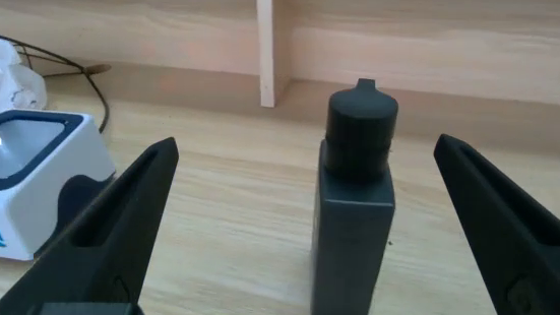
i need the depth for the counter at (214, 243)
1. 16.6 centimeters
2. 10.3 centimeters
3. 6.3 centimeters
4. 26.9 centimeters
4.
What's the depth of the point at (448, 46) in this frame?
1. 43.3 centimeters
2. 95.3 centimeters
1.
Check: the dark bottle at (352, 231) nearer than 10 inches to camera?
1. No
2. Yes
2.
